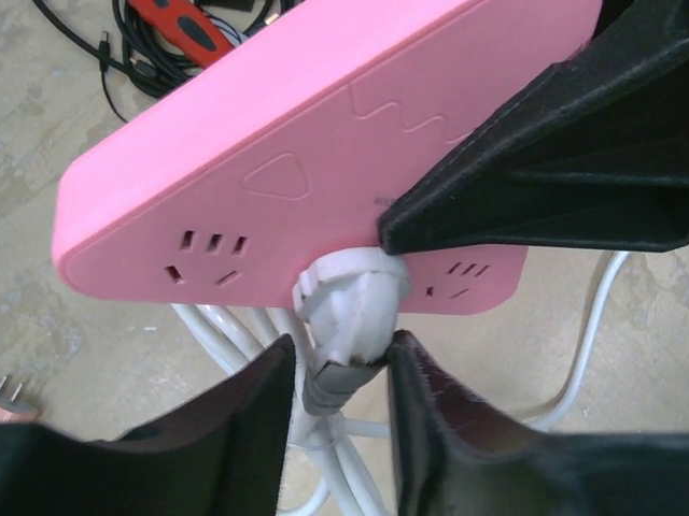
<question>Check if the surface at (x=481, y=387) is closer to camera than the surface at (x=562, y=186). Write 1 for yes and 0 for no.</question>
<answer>0</answer>
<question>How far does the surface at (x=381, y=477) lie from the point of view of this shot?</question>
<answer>31.3 cm</answer>
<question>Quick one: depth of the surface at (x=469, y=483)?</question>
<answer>6.3 cm</answer>
